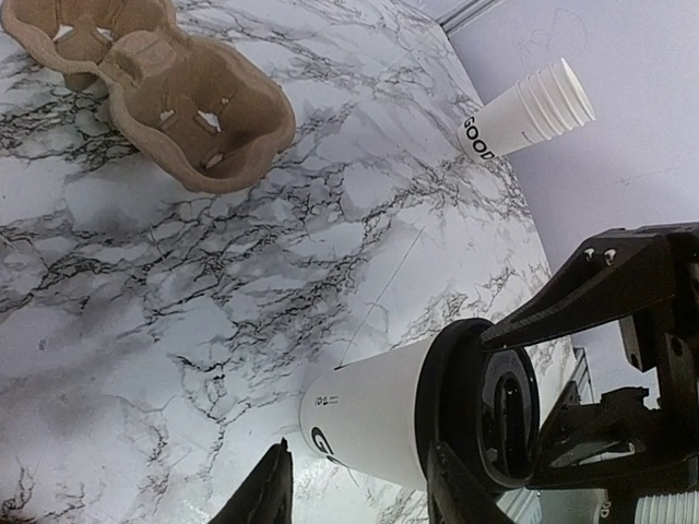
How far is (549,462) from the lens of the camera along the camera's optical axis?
137mm

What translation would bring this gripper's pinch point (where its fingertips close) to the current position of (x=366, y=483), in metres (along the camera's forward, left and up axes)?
(0.139, -0.006, -0.098)

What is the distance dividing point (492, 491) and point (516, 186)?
548 mm

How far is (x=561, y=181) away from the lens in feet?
1.961

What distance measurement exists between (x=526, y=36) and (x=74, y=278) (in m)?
0.781

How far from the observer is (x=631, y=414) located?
0.448 ft

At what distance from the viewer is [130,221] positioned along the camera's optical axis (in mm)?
180

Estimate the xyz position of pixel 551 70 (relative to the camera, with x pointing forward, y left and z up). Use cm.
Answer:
(35.4, -23.2, 23.7)

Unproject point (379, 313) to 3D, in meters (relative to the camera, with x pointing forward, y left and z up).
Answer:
(0.285, -0.018, -0.034)

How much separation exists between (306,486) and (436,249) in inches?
9.69

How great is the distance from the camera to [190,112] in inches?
8.66

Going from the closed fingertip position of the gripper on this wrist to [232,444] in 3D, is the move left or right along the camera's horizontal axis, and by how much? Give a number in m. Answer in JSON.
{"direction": "left", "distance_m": 0.071}

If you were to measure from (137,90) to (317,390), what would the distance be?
0.205 m

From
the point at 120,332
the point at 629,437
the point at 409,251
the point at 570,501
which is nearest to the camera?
the point at 629,437

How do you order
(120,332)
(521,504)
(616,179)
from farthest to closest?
1. (616,179)
2. (521,504)
3. (120,332)

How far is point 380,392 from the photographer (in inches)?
6.23

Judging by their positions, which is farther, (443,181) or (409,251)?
(443,181)

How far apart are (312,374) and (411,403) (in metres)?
0.109

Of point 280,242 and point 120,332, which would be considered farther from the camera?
point 280,242

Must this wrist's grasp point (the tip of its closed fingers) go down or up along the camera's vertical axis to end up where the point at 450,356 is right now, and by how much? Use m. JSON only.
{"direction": "up", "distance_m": 0.019}

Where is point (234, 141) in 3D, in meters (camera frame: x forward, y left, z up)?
(0.231, 0.083, 0.087)

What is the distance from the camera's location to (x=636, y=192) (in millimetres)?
505

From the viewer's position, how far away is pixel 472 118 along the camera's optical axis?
457 millimetres

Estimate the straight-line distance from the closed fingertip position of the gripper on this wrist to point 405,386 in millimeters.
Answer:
55

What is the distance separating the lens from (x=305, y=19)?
0.334 metres

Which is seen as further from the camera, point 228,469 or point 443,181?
point 443,181

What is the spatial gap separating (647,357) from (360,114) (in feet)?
1.036
